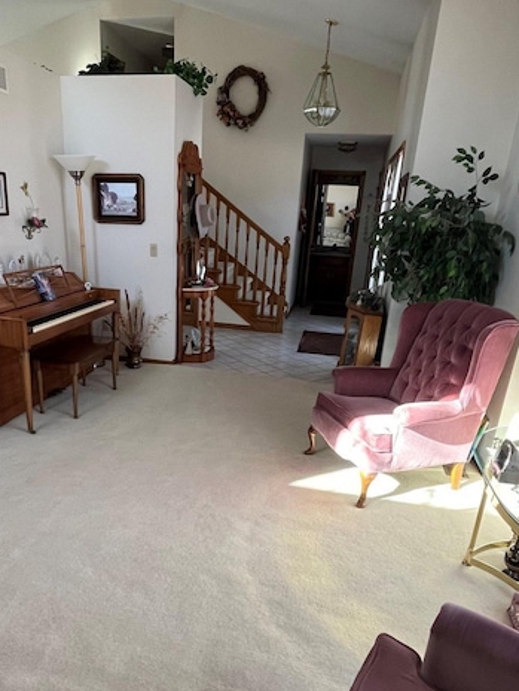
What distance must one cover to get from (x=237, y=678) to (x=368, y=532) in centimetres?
113

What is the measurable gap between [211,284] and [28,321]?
228cm

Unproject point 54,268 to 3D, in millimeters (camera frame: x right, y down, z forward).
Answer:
(-1769, -629, 4402)

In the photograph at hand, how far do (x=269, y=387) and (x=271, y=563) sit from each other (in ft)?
8.46

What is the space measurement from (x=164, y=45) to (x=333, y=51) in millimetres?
2828

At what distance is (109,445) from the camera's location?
11.2ft

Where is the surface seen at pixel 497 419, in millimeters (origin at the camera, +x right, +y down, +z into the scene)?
(1474, 497, 3370)

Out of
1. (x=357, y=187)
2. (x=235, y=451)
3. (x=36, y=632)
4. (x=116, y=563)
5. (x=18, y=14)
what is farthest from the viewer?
(x=357, y=187)

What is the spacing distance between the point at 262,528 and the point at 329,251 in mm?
6970

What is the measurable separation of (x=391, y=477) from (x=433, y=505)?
0.37 meters

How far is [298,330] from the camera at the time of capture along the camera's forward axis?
7.19 metres

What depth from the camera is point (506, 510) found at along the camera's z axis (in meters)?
1.81

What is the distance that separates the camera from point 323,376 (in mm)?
5224

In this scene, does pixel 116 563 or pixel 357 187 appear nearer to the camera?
pixel 116 563

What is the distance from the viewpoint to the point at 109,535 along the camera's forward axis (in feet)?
7.90

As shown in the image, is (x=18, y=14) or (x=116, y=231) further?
(x=18, y=14)

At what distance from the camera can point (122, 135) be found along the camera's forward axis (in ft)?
15.9

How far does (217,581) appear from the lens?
84.7 inches

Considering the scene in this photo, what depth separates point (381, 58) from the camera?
629cm

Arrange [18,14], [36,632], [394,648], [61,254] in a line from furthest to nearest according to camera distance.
[18,14], [61,254], [36,632], [394,648]

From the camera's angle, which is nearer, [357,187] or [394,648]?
[394,648]

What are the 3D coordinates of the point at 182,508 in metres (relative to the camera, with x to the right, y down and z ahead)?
(-0.43, 0.90, 2.69)

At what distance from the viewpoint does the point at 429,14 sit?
440 cm
